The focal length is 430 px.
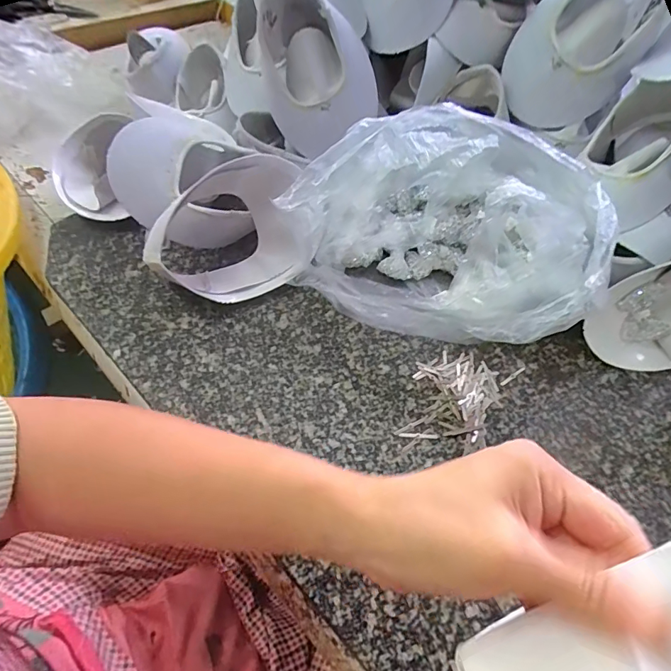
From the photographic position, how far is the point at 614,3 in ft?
1.259

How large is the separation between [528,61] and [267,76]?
0.900 feet

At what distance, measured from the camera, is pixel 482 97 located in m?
0.475

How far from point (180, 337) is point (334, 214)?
177 mm

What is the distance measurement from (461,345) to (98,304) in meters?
0.322

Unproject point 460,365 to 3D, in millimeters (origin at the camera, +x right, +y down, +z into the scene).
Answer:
(108, 26, 374)

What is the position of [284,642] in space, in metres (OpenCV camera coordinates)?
(-0.041, 0.247, 0.348)

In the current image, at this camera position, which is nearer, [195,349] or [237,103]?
[195,349]

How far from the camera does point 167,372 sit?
353mm

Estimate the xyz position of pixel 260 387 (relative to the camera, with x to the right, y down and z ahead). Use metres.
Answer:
(-0.061, 0.042, 0.351)

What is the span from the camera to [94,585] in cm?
35.4

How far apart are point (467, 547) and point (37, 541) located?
0.396m

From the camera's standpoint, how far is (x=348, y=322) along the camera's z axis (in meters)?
0.393

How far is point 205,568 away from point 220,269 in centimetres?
27.0

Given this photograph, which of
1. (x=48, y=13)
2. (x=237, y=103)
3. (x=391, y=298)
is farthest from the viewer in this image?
(x=48, y=13)

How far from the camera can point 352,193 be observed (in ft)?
1.293

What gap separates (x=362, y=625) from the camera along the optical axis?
0.873ft

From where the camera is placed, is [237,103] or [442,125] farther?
[237,103]

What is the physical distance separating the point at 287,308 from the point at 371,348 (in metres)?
0.085

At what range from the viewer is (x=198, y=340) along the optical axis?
1.218 ft

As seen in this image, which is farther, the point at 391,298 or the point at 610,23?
the point at 610,23

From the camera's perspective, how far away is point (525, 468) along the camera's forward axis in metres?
0.163

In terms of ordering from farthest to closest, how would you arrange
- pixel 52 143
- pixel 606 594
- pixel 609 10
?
pixel 52 143, pixel 609 10, pixel 606 594
